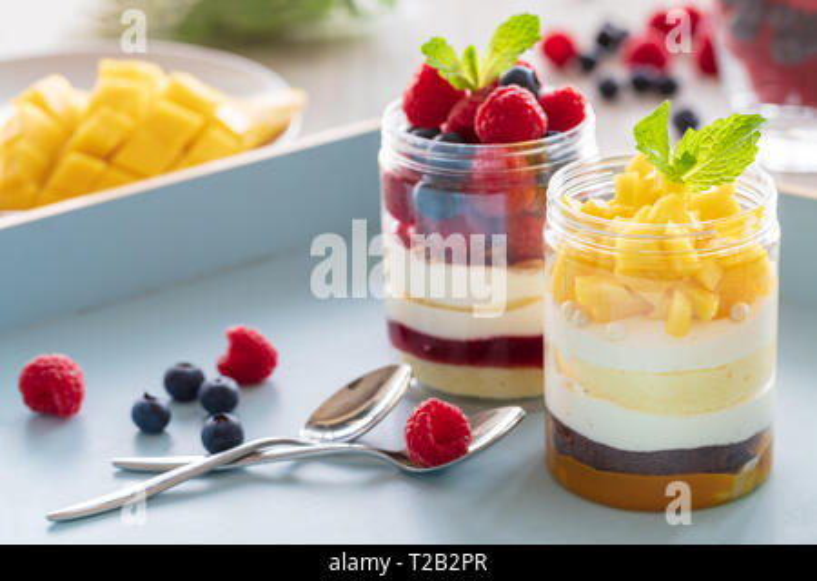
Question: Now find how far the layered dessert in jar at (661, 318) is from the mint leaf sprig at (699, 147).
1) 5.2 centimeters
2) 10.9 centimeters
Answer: 1

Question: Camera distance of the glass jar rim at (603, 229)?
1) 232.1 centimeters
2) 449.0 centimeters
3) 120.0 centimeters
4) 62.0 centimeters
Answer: 4

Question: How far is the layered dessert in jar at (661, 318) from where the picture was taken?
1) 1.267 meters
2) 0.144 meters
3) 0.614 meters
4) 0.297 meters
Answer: 3

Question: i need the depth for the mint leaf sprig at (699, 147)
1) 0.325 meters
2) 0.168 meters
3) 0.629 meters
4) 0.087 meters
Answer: 3

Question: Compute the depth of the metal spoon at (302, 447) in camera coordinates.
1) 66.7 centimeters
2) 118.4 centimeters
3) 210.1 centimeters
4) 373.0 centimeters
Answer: 1

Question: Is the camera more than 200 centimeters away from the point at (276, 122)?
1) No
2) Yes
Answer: 1

